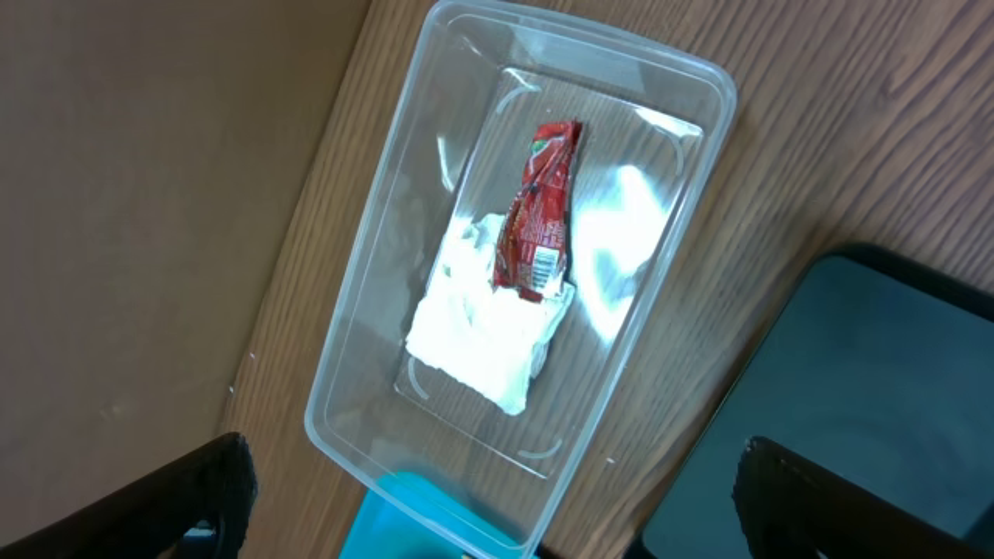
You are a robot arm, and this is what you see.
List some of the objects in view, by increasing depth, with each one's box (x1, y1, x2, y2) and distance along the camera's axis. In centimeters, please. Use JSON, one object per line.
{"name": "red snack wrapper", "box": [492, 121, 582, 303], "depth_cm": 36.6}
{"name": "clear plastic container", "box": [304, 2, 736, 557], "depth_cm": 37.1}
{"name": "white crumpled tissue", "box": [407, 214, 575, 415], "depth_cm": 40.1}

